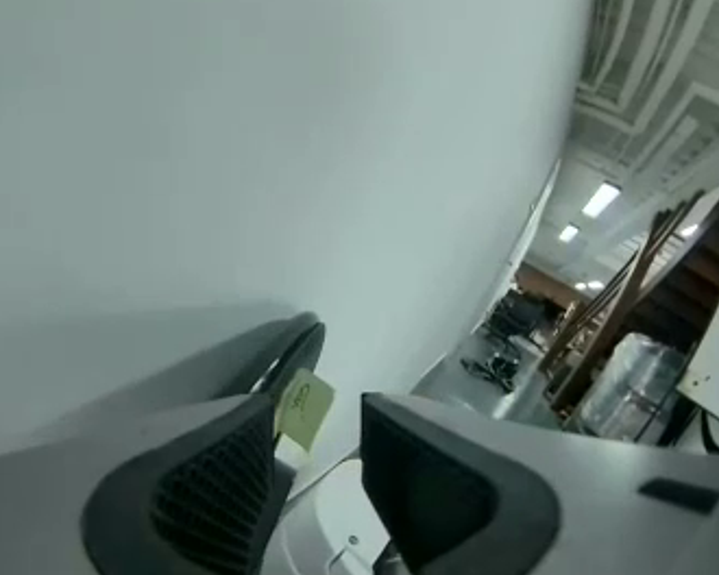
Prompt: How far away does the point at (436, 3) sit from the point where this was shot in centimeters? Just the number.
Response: 27.7

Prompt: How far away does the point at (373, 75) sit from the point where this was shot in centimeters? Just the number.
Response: 26.6

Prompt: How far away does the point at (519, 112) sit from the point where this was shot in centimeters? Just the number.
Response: 80.6

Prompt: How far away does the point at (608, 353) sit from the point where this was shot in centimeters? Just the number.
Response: 304.0

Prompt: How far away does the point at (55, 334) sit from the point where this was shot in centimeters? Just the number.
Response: 15.0

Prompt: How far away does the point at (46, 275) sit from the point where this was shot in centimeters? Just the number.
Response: 12.9

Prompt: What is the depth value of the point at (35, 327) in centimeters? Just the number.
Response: 13.7

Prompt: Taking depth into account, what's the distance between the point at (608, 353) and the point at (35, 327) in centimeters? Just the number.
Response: 403.9

